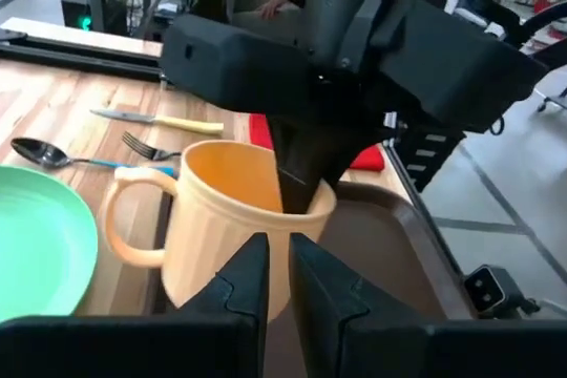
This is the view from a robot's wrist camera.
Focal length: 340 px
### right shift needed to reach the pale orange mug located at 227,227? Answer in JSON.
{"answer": false}

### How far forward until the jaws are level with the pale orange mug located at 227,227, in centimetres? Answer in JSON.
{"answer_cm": 4.8}

